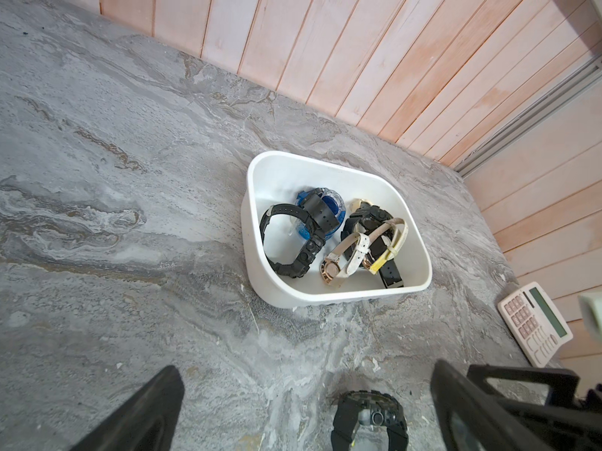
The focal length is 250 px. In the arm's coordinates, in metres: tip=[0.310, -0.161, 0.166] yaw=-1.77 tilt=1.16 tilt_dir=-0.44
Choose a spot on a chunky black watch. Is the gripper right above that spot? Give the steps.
Chunky black watch: pixel (374, 407)
Spot straight below the gripper: (215, 402)
Error right in the picture ≈ 0.126 m
Error up in the picture ≈ -0.003 m
Picture right, in the arm's axes = (cos(yaw), sin(yaw)) = (cos(-1.77), sin(-1.77)) = (-0.198, -0.980)
Picture up, in the arm's axes = (-sin(yaw), cos(yaw)) = (0.980, -0.198)
Move = error right × picture right + error up × picture up = 0.126 × (-0.198, -0.980) + (-0.003) × (0.980, -0.198) = (-0.028, -0.123) m
New position = tip + move = (0.310, -0.161) + (-0.028, -0.123) = (0.282, -0.284) m
Length of the move = √((-0.028)² + (-0.123)²) = 0.126 m
Lined up (within 0.02 m)? 0.126 ≥ 0.02, so no
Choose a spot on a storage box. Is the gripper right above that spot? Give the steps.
Storage box: pixel (281, 174)
Spot straight below the gripper: (215, 402)
Error right in the picture ≈ 0.023 m
Error up in the picture ≈ 0.215 m
Picture right, in the arm's axes = (cos(yaw), sin(yaw)) = (cos(-1.77), sin(-1.77)) = (-0.198, -0.980)
Picture up, in the arm's axes = (-sin(yaw), cos(yaw)) = (0.980, -0.198)
Move = error right × picture right + error up × picture up = 0.023 × (-0.198, -0.980) + 0.215 × (0.980, -0.198) = (0.206, -0.065) m
New position = tip + move = (0.310, -0.161) + (0.206, -0.065) = (0.516, -0.226) m
Length of the move = √(0.206² + (-0.065)²) = 0.216 m
Lined up (within 0.02 m)? 0.216 ≥ 0.02, so no
